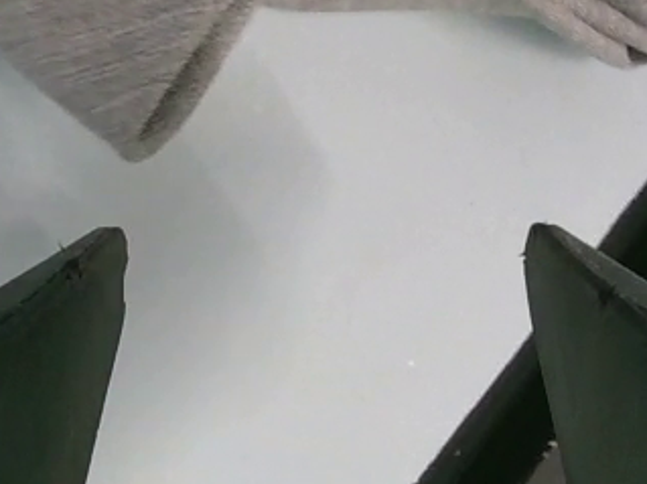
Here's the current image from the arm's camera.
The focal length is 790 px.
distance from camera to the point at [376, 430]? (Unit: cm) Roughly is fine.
23 cm
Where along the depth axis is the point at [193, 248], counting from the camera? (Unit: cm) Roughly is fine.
18 cm
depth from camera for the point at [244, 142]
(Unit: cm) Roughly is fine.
18 cm
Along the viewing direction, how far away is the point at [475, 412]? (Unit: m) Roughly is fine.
0.25 m
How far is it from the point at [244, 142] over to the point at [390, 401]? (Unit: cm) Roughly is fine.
9 cm
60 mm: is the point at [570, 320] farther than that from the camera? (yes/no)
Yes
